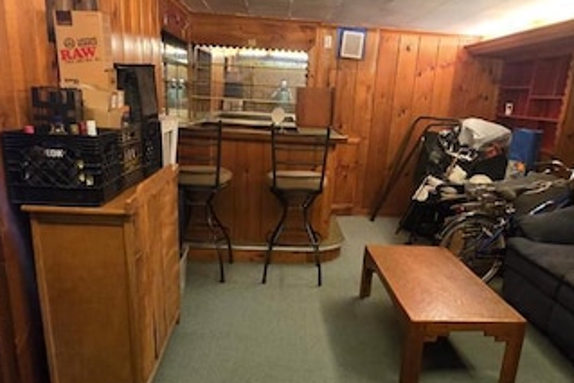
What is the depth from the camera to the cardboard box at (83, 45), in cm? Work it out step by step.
Edge pixels: (83, 10), (83, 85)
Actual span parallel to the image plane ≈ 31.8 cm
Span in the image = 85 − 10 = 75 px
Focal length ≈ 450 px
Distance from the camera = focal length × actual span ÷ span in the image = 450 × 31.8 ÷ 75 = 190.8 cm
